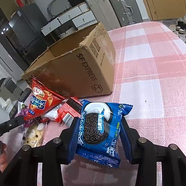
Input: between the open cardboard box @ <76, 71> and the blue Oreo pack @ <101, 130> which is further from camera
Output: the open cardboard box
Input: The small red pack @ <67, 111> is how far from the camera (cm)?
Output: 20.6 centimetres
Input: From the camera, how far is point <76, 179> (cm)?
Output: 13.4 centimetres
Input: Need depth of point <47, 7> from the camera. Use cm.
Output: 190.4 centimetres
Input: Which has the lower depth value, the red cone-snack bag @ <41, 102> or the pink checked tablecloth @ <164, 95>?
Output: the pink checked tablecloth
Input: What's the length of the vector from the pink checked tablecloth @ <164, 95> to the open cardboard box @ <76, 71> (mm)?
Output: 166 millimetres
